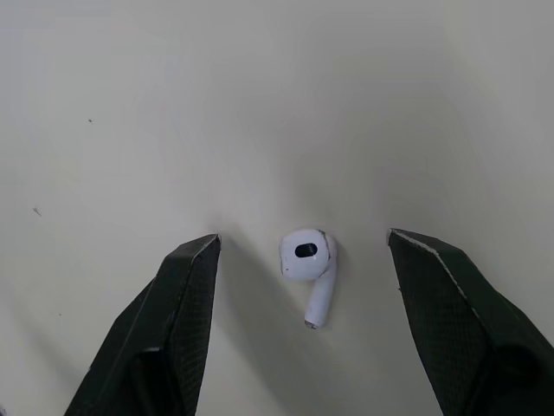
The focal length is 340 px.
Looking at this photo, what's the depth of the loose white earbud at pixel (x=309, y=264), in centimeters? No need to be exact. 10 cm.
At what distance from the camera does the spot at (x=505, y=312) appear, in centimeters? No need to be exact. 6 cm.
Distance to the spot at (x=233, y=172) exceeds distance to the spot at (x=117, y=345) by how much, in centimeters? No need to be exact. 4 cm.
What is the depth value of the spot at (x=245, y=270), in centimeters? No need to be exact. 11 cm.
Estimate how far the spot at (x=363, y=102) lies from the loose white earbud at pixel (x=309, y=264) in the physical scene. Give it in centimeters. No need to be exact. 5 cm.
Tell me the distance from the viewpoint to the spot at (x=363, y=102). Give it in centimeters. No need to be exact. 10 cm.
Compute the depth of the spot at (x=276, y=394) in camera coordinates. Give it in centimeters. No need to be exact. 11 cm.
